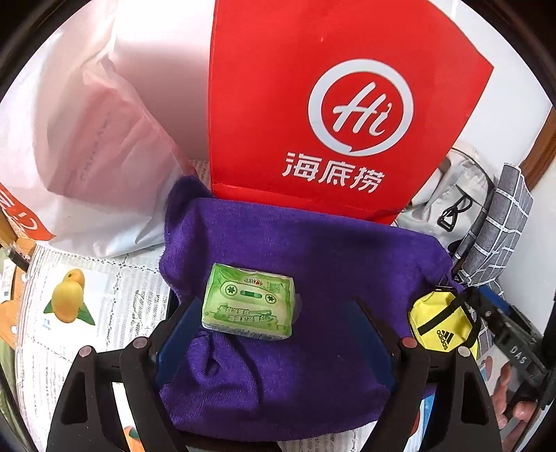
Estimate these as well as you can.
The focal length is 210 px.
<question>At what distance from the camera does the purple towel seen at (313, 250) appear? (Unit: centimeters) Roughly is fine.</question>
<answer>About 23 centimeters</answer>
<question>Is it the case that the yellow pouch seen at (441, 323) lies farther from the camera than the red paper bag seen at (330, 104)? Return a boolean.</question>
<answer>True</answer>
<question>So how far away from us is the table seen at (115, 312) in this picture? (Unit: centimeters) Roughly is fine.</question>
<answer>About 16 centimeters</answer>
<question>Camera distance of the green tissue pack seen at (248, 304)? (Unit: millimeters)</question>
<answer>About 162 millimeters</answer>
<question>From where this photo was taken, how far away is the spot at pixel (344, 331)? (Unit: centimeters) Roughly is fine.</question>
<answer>About 19 centimeters</answer>
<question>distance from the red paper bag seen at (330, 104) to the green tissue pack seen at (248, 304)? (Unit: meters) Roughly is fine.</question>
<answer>About 0.16 meters</answer>
